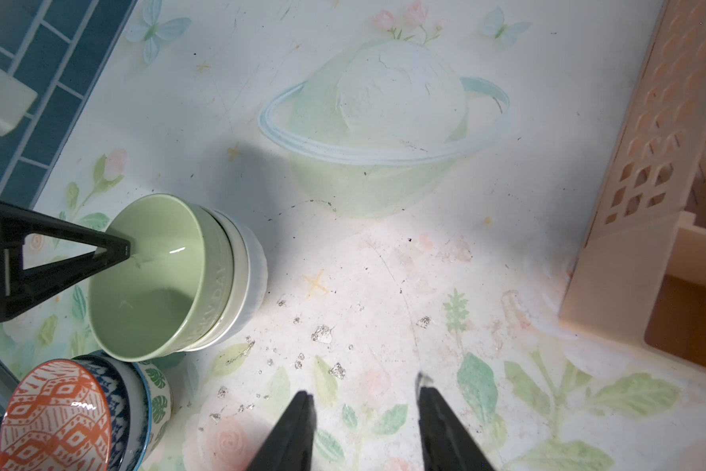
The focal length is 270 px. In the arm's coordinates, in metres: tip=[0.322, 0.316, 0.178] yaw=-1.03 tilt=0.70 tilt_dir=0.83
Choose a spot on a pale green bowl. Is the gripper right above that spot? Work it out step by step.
Pale green bowl: at (134, 300)
Spot straight below the gripper: (399, 340)
Error right in the image ≈ -0.214 m
Error up in the image ≈ 0.033 m
Image right, in the arm's axes = (cos(yaw), sin(yaw)) = (cos(-1.03), sin(-1.03)) = (0.515, -0.857)
Image up, in the arm's axes = (-sin(yaw), cos(yaw)) = (0.857, 0.515)
Move = error right * image right + error up * image up = -0.214 * (0.515, -0.857) + 0.033 * (0.857, 0.515) = (-0.082, 0.200) m
Target = tip + move = (0.322, 0.316) + (-0.082, 0.200) = (0.240, 0.516) m
Distance to move = sqrt((-0.082)^2 + 0.200^2) = 0.216 m
Lined up (within 0.02 m)? 0.216 >= 0.02, so no
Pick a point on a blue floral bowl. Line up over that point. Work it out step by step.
Blue floral bowl: at (105, 373)
Spot straight below the gripper: (399, 340)
Error right in the image ≈ -0.246 m
Error up in the image ≈ -0.025 m
Image right, in the arm's axes = (cos(yaw), sin(yaw)) = (cos(-1.03), sin(-1.03)) = (0.515, -0.857)
Image up, in the arm's axes = (-sin(yaw), cos(yaw)) = (0.857, 0.515)
Move = error right * image right + error up * image up = -0.246 * (0.515, -0.857) + (-0.025) * (0.857, 0.515) = (-0.148, 0.198) m
Target = tip + move = (0.322, 0.316) + (-0.148, 0.198) = (0.174, 0.514) m
Distance to move = sqrt((-0.148)^2 + 0.198^2) = 0.247 m
Already lined up (within 0.02 m)? 0.247 >= 0.02, so no
